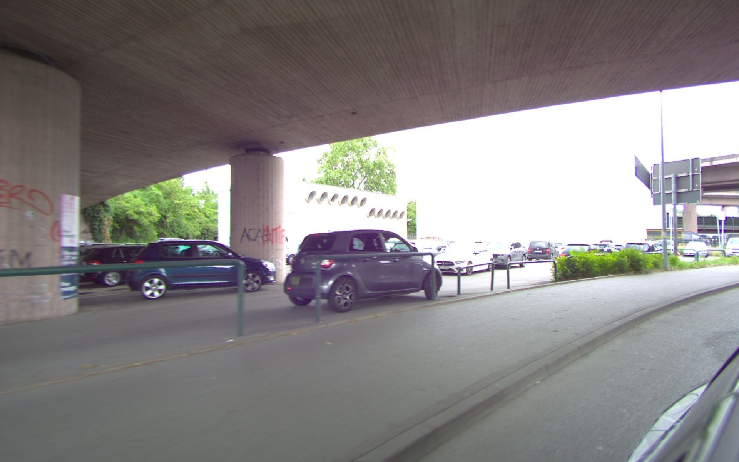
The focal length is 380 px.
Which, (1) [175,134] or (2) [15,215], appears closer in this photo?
(2) [15,215]

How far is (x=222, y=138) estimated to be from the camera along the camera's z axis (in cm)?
1302

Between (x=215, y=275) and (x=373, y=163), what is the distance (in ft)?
164

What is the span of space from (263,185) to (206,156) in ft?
12.1

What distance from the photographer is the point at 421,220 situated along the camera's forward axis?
235 ft

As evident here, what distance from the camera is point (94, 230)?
38435mm

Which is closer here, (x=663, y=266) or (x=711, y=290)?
(x=711, y=290)

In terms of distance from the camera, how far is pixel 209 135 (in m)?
12.7

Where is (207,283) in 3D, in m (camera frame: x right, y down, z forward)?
(-4.21, 1.47, 10.25)

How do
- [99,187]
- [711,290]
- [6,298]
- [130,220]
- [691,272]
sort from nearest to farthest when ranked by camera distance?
[6,298] < [711,290] < [691,272] < [99,187] < [130,220]

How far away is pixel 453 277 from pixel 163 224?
47.6m

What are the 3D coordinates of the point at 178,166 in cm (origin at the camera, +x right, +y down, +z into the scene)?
(-794, -249, 1634)

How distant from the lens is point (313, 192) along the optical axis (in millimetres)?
35723

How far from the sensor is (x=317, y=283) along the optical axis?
6836 mm

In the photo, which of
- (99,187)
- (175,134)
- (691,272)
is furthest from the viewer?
(99,187)

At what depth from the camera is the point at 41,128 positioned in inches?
279

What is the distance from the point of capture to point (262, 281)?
36.8 ft

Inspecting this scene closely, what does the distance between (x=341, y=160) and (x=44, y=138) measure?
167ft

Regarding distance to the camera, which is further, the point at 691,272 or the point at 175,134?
the point at 691,272

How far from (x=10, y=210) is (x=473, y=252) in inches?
639

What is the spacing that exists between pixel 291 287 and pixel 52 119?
5.45 metres

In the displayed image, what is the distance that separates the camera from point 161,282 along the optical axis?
1011cm

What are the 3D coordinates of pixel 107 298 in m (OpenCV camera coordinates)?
(-6.79, 1.83, 10.07)
